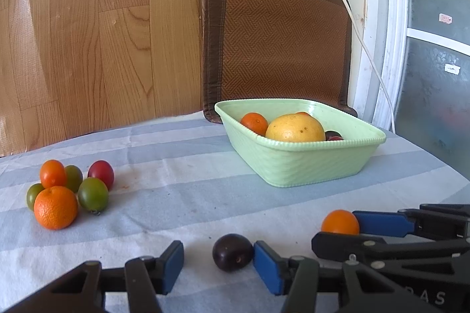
### Looking at the picture, what's the actual width of the dark plum at column 233, row 250?
~1.0 inches

### I need to know which is nearer the camera, the dark plum at column 233, row 250 or the striped grey cloth at column 183, row 184.
the dark plum

### How far is the striped grey cloth at column 183, row 184 away from the light green basket at column 282, row 163?
~3.8 inches

